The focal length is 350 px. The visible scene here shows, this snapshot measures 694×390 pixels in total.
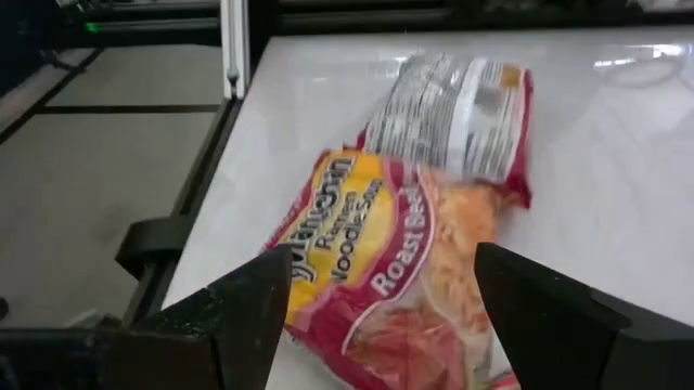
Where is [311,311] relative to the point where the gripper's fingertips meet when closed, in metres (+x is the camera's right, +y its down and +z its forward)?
(-0.025, 0.027, 0.027)

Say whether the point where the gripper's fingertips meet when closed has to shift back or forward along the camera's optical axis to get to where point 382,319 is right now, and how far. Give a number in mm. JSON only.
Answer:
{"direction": "forward", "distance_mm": 21}

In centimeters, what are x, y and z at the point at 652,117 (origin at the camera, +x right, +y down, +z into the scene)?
(23.6, -6.1, 27.0)

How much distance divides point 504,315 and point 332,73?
28.9 centimetres

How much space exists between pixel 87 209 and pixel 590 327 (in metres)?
1.629

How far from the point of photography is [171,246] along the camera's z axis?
0.204 m

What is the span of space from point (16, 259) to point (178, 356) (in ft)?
5.230

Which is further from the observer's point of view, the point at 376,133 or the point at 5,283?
the point at 5,283

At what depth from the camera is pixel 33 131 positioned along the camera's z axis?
168.0 centimetres

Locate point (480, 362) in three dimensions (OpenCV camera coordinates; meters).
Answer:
(0.047, 0.059, 0.124)

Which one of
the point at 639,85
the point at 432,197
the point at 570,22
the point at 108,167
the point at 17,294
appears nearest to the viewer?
the point at 432,197

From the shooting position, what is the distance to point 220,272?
193mm

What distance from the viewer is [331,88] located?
314mm

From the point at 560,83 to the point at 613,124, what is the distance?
0.198 feet

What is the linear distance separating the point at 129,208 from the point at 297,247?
1.390 metres

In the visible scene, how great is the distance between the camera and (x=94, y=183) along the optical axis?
55.57 inches

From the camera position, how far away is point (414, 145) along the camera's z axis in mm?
211

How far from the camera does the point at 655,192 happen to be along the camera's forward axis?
22.0cm

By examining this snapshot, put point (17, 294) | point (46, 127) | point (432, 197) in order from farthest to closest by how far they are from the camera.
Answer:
point (46, 127) > point (17, 294) > point (432, 197)

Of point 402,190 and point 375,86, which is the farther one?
point 375,86

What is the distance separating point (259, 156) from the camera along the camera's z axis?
10.10 inches

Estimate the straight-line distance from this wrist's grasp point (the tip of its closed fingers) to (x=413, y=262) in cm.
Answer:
4.1

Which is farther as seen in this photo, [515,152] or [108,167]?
[108,167]

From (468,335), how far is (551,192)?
0.140m

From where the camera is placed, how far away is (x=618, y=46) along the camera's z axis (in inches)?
13.51

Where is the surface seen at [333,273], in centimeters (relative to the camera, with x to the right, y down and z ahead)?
(-0.6, 3.2, 14.6)

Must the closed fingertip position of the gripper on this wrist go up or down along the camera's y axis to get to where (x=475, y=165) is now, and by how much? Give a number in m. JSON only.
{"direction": "up", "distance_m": 0.036}
